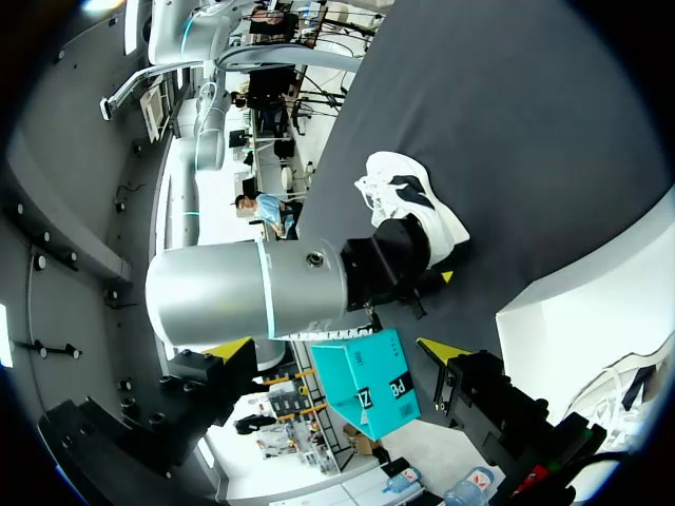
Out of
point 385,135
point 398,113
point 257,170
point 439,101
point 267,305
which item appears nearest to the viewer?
point 267,305

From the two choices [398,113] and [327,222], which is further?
[327,222]

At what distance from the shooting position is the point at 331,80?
81.91 inches

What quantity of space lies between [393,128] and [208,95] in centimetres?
74.5

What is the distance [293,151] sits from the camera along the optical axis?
3751 millimetres

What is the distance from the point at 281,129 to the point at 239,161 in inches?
45.55

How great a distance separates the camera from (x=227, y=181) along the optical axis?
12.217 feet

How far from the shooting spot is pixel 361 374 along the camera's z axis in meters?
0.487

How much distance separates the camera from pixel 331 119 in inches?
87.55

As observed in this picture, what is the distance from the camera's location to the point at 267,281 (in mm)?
175

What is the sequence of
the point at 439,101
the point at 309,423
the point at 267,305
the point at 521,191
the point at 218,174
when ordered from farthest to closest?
the point at 218,174, the point at 309,423, the point at 439,101, the point at 521,191, the point at 267,305

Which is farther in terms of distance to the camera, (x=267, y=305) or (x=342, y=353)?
(x=342, y=353)

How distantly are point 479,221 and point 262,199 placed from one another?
2.498 m

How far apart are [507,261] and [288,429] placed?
3.600 m

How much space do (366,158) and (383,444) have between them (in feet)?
11.591

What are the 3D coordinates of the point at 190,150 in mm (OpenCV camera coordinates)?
(-446, -332, 518)

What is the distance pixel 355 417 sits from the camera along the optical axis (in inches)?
23.57

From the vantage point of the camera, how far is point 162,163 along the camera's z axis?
2.936m

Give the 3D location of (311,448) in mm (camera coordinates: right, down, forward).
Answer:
(-373, 2954, 2505)

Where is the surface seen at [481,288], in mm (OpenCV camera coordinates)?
(245, 51, 316)

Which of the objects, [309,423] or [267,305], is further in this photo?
[309,423]

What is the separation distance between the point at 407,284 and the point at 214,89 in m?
0.975

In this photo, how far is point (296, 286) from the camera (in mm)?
185
